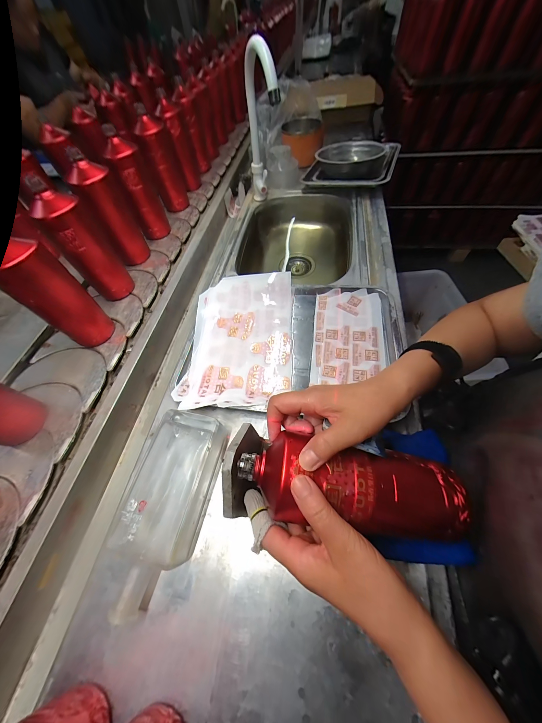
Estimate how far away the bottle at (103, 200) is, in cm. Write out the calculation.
Edge pixels: (72, 150), (148, 257)
True span ~ 28.5 cm
Span in the image = sqrt((148 - 72)**2 + (257 - 150)**2) = 131 px
Focal length ~ 240 px
Distance = focal length * true span / span in the image = 240 * 28.5 / 131 = 52.2 cm
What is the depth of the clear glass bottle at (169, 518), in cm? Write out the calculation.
Edge pixels: (193, 412), (123, 623)
True span ~ 29.2 cm
Span in the image = sqrt((193 - 123)**2 + (623 - 412)**2) = 222 px
Distance = focal length * true span / span in the image = 240 * 29.2 / 222 = 31.6 cm
